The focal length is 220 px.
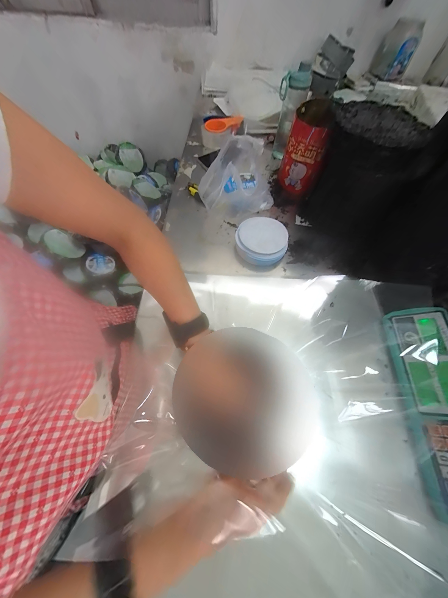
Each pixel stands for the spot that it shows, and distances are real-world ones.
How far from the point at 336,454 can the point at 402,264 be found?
15.85 inches

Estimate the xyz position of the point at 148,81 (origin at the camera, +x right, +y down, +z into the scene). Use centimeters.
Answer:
(-41.7, -119.8, 120.0)

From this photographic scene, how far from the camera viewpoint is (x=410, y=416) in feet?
1.204

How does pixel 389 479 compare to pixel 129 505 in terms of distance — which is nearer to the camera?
pixel 129 505

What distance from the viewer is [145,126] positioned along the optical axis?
4.530 feet

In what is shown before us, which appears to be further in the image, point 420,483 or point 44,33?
point 44,33

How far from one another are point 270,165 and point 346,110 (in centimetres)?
27.9

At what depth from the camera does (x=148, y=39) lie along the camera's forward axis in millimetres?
1090

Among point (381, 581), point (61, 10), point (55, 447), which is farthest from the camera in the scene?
point (61, 10)

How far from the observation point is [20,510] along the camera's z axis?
0.521 ft

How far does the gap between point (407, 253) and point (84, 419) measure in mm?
612

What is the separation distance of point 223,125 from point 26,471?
0.945m

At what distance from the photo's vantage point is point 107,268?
1.044 metres

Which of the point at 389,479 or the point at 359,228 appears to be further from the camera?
the point at 359,228

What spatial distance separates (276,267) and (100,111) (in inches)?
61.15

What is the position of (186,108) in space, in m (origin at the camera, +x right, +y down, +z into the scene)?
(-0.217, -1.102, 1.261)

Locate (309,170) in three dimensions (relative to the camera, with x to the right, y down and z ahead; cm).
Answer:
(23.7, -35.6, 60.3)

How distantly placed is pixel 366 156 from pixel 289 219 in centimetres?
22.7

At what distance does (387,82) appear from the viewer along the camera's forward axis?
1044 mm

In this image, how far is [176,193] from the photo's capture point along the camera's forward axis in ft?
2.174

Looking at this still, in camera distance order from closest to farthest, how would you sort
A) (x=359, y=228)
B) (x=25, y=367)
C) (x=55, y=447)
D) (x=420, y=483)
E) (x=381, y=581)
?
1. (x=25, y=367)
2. (x=55, y=447)
3. (x=381, y=581)
4. (x=420, y=483)
5. (x=359, y=228)

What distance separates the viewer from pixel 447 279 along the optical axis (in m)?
0.431

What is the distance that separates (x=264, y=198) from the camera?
2.001 feet
